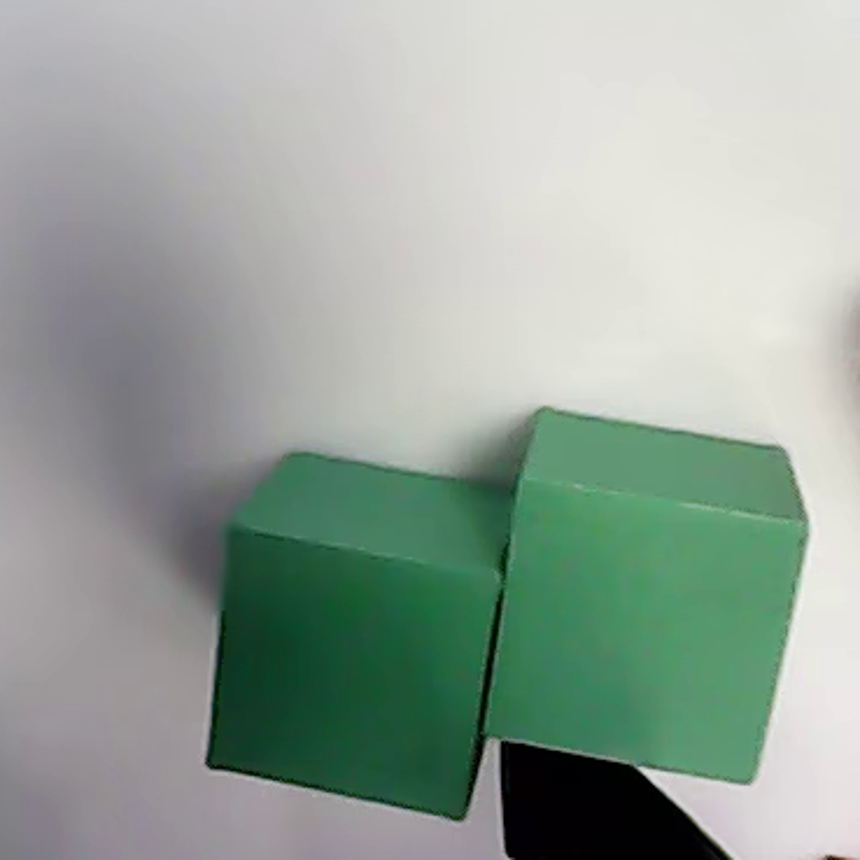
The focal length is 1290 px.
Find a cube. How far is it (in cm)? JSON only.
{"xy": [656, 546], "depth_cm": 8.6}
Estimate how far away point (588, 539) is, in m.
0.087
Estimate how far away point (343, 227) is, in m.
0.098
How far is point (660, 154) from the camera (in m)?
0.091
